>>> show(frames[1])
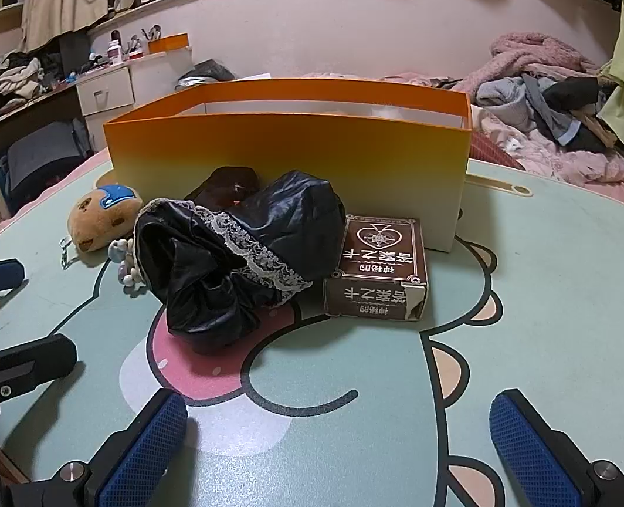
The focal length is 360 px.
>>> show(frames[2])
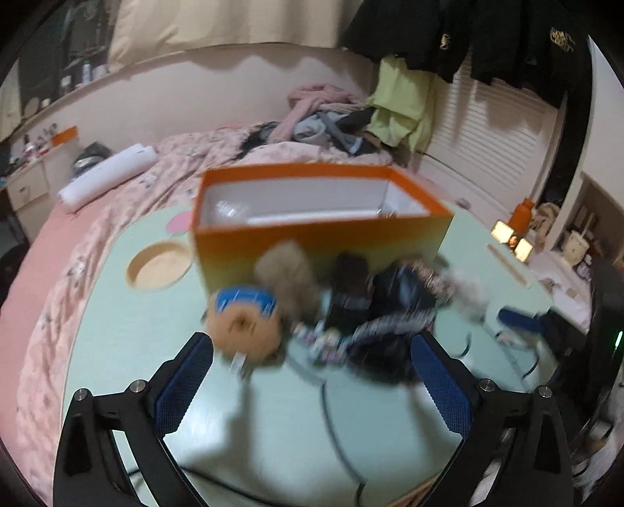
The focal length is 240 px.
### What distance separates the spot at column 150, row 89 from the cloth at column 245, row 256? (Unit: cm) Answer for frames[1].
Roughly 153 cm.

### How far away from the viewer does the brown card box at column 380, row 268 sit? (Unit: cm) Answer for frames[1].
Estimated at 14 cm.

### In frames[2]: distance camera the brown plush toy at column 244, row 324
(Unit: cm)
It's about 14 cm away.

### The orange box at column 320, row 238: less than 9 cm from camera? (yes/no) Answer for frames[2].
no

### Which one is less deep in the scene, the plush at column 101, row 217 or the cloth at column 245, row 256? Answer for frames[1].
Pretty sure it's the cloth.

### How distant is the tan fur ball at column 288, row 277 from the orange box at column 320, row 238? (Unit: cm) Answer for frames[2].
Roughly 4 cm.

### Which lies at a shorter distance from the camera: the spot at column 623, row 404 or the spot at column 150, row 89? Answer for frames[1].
The spot at column 623, row 404 sits closer.

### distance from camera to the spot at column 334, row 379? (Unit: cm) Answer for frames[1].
It's roughly 12 cm from the lens.

